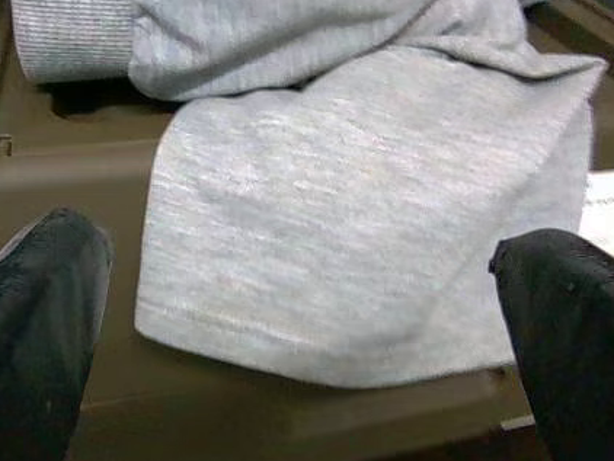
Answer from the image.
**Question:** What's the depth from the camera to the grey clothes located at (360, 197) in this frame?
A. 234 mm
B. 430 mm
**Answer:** A

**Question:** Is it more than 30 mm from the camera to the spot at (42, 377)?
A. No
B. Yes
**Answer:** B

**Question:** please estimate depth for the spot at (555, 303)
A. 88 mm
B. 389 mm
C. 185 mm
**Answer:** A

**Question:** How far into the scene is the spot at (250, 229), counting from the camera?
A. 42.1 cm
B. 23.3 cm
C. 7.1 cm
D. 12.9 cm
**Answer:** B

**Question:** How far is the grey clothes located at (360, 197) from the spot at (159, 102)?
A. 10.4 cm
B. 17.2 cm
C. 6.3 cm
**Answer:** A

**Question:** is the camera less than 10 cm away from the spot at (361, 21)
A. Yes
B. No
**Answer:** B

